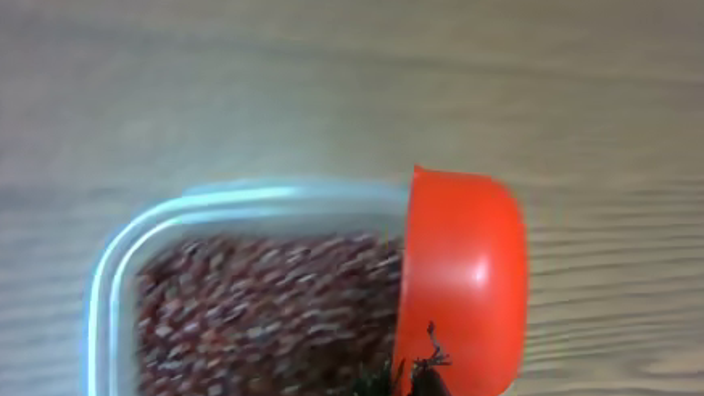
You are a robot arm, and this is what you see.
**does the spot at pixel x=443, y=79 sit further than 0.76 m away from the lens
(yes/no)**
No

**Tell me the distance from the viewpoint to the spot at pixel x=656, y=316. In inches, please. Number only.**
12.8

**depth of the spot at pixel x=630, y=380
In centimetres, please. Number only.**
31.0

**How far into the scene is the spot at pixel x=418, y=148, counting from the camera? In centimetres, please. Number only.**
32.3

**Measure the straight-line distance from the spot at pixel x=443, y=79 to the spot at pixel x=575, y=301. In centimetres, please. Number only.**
16.6

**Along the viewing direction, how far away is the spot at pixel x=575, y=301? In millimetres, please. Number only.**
316

